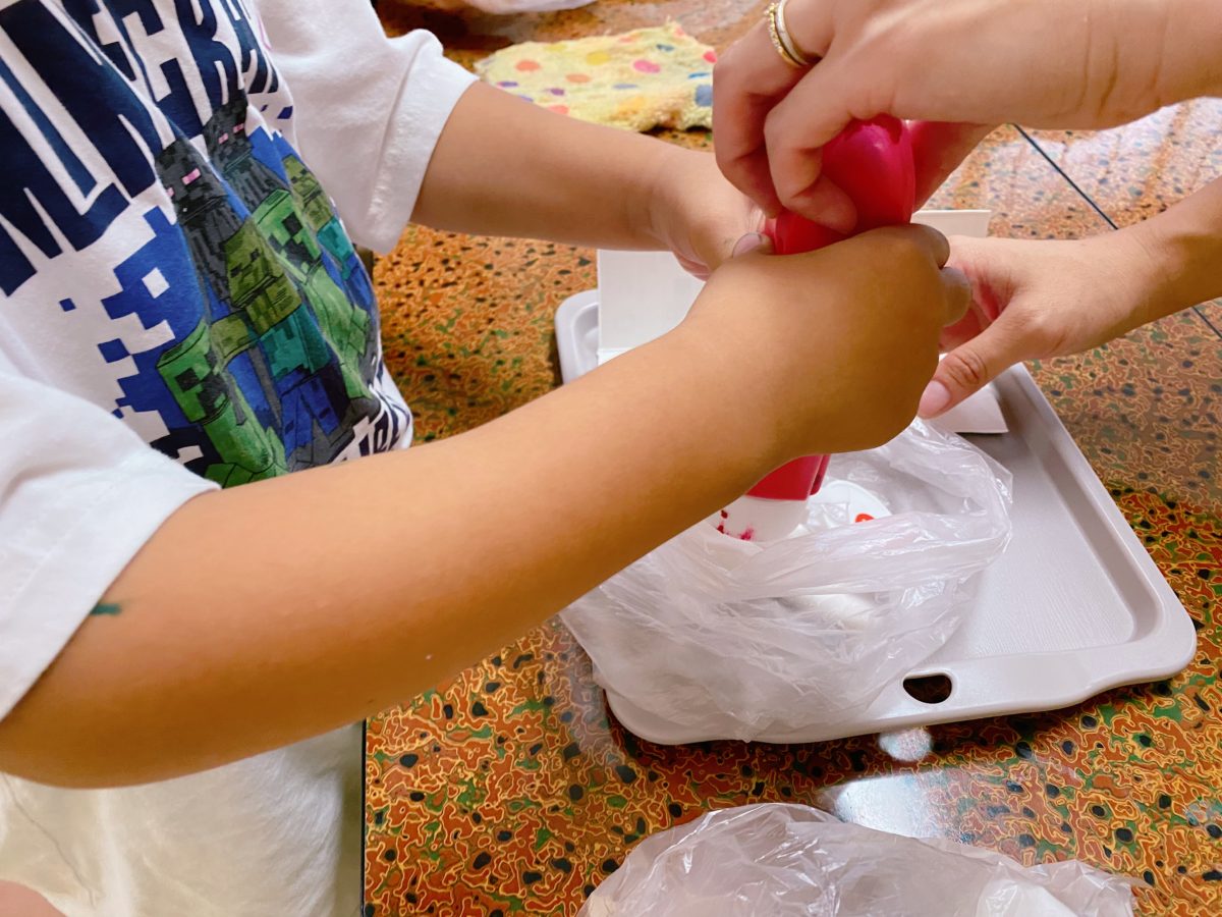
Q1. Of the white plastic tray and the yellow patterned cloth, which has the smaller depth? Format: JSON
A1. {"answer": "white plastic tray"}

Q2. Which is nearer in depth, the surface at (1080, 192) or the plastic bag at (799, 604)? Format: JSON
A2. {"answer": "plastic bag at (799, 604)"}

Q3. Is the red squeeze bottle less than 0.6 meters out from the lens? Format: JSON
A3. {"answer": true}

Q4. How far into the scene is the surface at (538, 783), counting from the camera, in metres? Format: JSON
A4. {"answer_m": 0.478}

